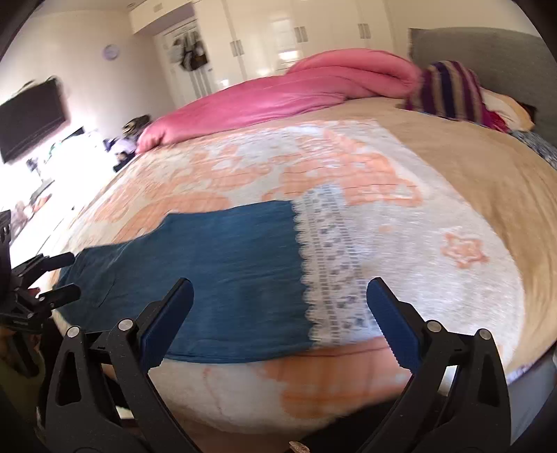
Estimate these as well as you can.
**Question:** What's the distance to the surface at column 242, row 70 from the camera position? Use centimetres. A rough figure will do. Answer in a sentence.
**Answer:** Relative to the camera, the surface at column 242, row 70 sits at a depth of 221 centimetres.

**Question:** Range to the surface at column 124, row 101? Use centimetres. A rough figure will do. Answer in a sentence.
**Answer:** From where the picture was taken, the surface at column 124, row 101 is about 183 centimetres away.

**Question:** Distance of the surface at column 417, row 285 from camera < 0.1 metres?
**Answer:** no

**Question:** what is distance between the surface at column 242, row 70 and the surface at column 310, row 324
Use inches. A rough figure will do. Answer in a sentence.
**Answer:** As the crow flies, the surface at column 242, row 70 to the surface at column 310, row 324 is 115 inches.

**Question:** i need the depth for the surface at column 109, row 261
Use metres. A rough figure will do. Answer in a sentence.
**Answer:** The surface at column 109, row 261 lies at roughly 0.29 metres from the camera.

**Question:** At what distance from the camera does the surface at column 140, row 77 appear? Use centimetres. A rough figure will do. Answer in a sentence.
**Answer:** In camera coordinates, the surface at column 140, row 77 has a depth of 204 centimetres.

